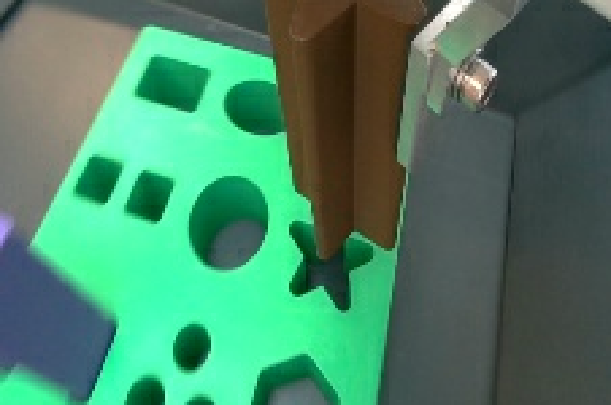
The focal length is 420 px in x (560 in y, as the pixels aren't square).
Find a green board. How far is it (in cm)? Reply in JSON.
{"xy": [185, 152], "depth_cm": 30.0}
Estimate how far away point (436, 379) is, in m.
0.291
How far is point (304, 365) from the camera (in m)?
0.265
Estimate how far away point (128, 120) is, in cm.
31.0
